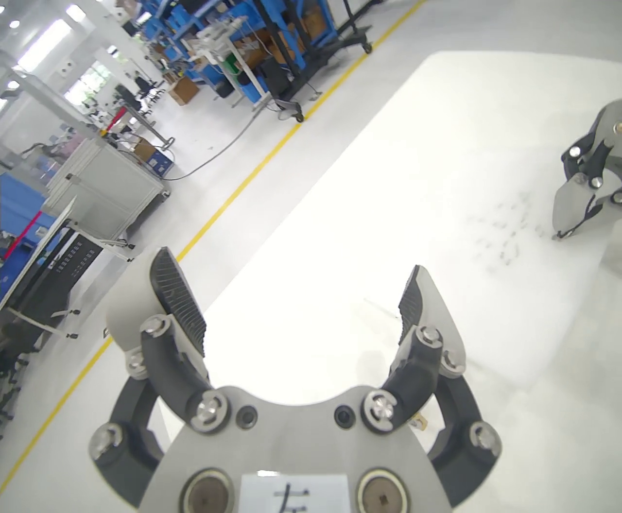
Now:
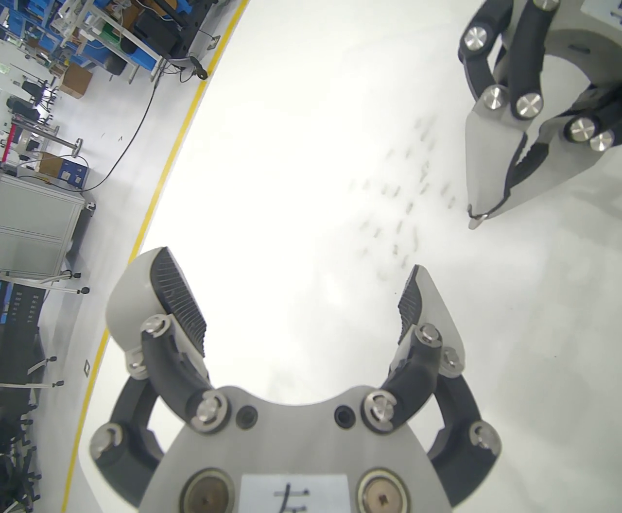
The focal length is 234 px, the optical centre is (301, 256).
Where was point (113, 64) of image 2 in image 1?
[222, 88]
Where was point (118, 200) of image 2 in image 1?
[193, 195]
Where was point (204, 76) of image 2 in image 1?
[300, 120]
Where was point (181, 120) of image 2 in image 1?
[270, 148]
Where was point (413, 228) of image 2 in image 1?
[513, 248]
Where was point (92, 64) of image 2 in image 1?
[202, 82]
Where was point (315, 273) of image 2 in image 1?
[437, 263]
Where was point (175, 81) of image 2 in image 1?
[274, 117]
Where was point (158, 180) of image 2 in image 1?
[234, 189]
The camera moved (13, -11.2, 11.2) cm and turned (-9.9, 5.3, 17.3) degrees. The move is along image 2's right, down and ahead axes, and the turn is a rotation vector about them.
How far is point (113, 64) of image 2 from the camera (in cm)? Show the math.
In image 1: (222, 88)
Lens distortion: too large to triangulate
Depth ≈ 283.9 cm
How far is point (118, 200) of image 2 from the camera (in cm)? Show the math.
In image 1: (193, 195)
Lens distortion: too large to triangulate
Depth ≈ 207.2 cm
